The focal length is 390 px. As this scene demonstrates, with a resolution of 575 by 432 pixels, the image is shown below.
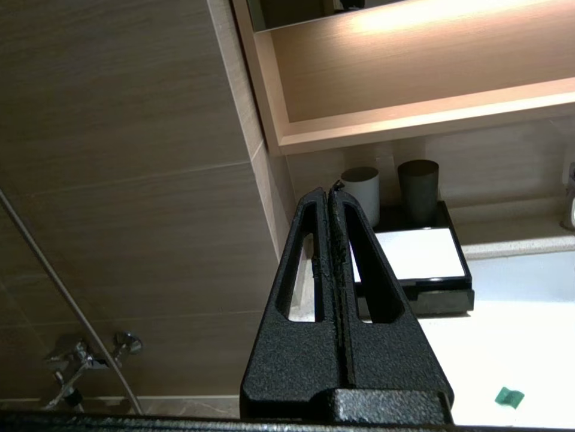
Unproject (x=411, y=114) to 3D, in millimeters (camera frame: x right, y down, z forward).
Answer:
(210, -174, 663)

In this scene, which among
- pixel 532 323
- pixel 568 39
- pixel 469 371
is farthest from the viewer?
pixel 532 323

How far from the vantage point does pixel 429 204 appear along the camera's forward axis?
73.5cm

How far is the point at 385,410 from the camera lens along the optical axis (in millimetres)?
63

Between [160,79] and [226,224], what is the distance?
240 millimetres

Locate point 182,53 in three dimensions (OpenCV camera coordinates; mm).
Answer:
(-140, -217, 522)

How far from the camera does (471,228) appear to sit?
80.3 cm

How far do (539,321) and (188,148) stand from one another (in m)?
0.72

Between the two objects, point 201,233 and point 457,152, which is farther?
point 457,152

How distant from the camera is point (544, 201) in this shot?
0.78 metres

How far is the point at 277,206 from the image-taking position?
705 millimetres

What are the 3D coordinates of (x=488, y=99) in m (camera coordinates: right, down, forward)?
(0.335, -0.194, 0.643)

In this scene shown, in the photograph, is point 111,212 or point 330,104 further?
point 330,104

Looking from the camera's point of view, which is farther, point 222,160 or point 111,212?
point 111,212

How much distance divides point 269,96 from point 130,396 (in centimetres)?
61.6

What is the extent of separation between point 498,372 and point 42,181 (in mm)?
766

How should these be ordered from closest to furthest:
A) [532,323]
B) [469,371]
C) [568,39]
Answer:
1. [469,371]
2. [568,39]
3. [532,323]

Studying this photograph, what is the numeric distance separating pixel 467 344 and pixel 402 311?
0.56 m

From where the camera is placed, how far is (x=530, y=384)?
49.5cm

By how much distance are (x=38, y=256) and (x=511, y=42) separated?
0.88 meters

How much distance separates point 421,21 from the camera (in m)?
0.66

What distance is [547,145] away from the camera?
0.73 meters

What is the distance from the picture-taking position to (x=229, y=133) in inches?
22.38
